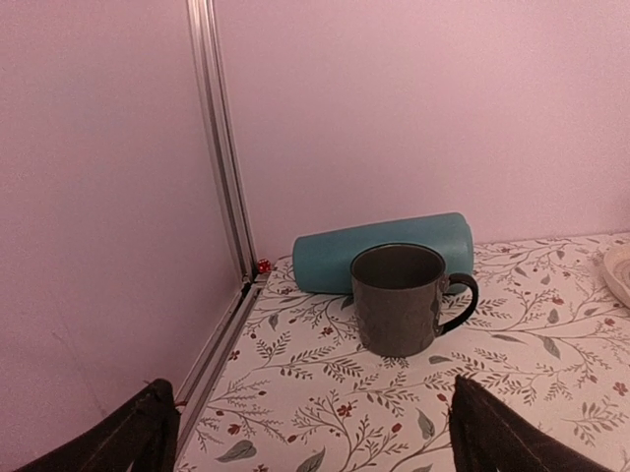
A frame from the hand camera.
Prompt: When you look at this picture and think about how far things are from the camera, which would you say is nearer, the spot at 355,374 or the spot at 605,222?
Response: the spot at 355,374

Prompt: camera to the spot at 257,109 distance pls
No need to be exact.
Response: ~474 mm

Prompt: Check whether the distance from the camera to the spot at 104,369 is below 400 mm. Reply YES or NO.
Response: YES

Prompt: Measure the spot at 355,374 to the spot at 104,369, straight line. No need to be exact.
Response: ~234 mm

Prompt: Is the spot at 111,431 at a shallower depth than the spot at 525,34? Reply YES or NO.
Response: YES

